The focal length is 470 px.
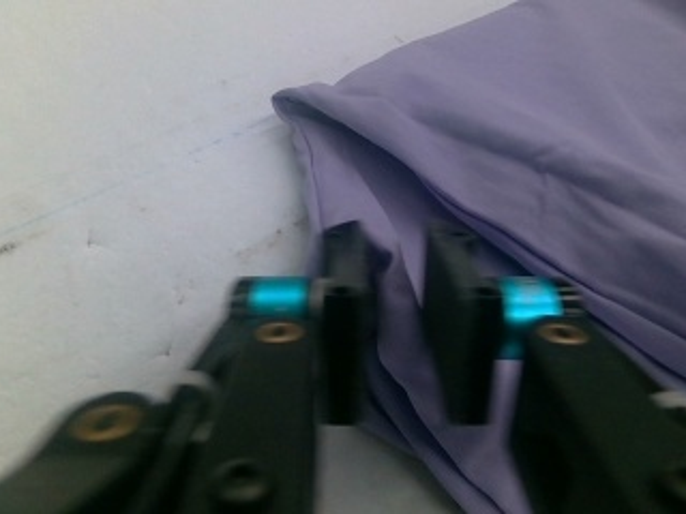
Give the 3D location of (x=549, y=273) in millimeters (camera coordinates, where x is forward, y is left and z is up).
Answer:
(109, -49, -4)

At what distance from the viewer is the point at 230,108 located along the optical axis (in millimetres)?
152

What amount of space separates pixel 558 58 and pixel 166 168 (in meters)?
0.15

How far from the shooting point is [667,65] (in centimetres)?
18.4

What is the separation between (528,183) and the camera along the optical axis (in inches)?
4.92

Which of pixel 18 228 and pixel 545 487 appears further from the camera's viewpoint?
pixel 18 228

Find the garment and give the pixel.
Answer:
(624, 161)

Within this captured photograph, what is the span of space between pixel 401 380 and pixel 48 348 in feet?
0.26

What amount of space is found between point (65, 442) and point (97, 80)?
0.13 meters

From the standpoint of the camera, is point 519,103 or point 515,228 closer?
point 515,228

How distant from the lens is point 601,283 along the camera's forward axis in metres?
0.11

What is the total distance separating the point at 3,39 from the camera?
153mm

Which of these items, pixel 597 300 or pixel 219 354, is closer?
pixel 219 354

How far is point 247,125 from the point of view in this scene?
0.15 meters

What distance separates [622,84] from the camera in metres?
0.17

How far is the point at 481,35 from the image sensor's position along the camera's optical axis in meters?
0.18

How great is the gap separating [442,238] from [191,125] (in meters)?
0.09

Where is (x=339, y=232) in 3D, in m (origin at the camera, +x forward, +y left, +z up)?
(0.101, 0.001, 0.005)
